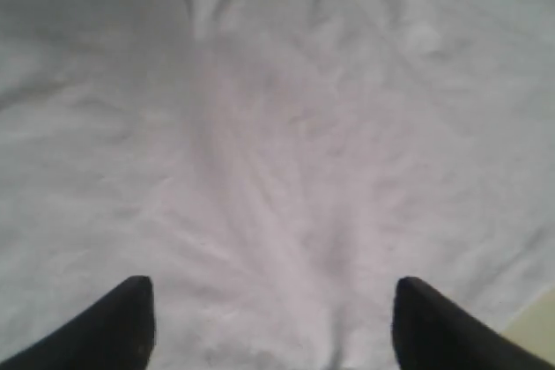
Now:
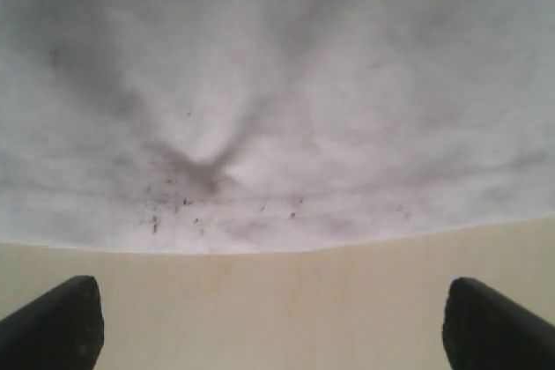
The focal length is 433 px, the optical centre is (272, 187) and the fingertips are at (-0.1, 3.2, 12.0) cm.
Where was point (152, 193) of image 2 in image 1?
out of view
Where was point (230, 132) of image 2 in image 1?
[331, 340]
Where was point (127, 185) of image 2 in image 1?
out of view
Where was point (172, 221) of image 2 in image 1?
out of view
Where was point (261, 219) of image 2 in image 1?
out of view
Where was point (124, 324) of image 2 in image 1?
out of view
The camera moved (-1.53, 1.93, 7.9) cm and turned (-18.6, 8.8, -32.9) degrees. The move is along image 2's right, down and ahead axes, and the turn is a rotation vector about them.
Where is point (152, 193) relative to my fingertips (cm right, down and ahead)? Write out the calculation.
Same point in image 1: out of view, so can't triangulate
Depth by eye ≈ 15.3 cm
Right of the camera = (x - centre x) × depth / focal length = (152 - 272) × 15.3 / 433 = -4.2 cm
Down from the camera = (y - centre y) × depth / focal length = (193 - 187) × 15.3 / 433 = 0.2 cm
From the fingertips = (right, down, depth) - fingertips = (-4.2, 0.2, 15.3) - (-0.1, 3.2, 12.0) = (-4.1, -3.0, 3.3) cm
If I closed now, would that point be between the fingertips? no
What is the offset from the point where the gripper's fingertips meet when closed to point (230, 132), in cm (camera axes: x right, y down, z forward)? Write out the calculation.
Same point in image 1: (331, 340)
Lens distortion: small
Without the rotation = (331, 340) rotated by (18.6, -8.8, 32.9) degrees = (217, 189)
Shift in y = 189 - 132 = 57 px
Pixels from centre = 189 - 187 = 2 px
Depth = (focal length × move down - pixels from centre × move ahead) / shift = (433 × 1.93 - 2 × 7.9) / 57 = (835.69 - 15.8) / 57 = 819.89 / 57 = 14.4 cm
Right of the camera = (x - centre x) × depth / focal length = (230 - 272) × 14.4 / 433 = -1.4 cm
Down from the camera = (y - centre y) × depth / focal length = (132 - 187) × 14.4 / 433 = -1.8 cm
From the fingertips = (right, down, depth) - fingertips = (-1.4, -1.8, 14.4) - (-0.1, 3.2, 12.0) = (-1.3, -5.0, 2.4) cm
If I closed now, would that point be between the fingertips? no
